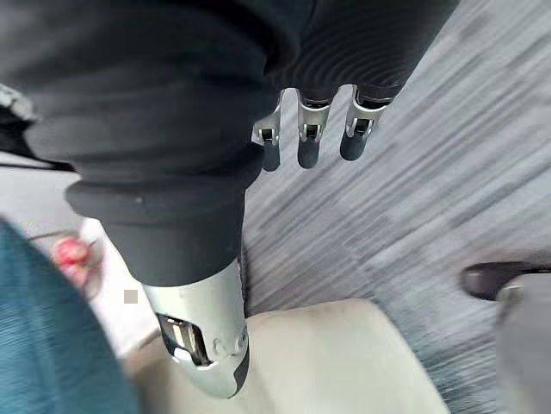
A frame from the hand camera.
Of the point at (x=355, y=99) and the point at (x=526, y=97), which has the smaller depth? -> The point at (x=355, y=99).
Of the point at (x=442, y=158) and the point at (x=533, y=181), which has the smaller depth? -> The point at (x=533, y=181).
Please tell me the depth of the point at (x=517, y=49) as seen from the camera. Report lengths in cm. -> 50.8 centimeters.
What is the direct line distance between the point at (x=442, y=158) and the point at (x=355, y=99), in cm? -> 54.0 centimeters.
Can you tell how far the point at (x=446, y=285) is from the camera, in cm? -> 51.1 centimeters.
In this picture, how far from the camera is the point at (x=490, y=102), in cm? -> 52.2 centimeters.
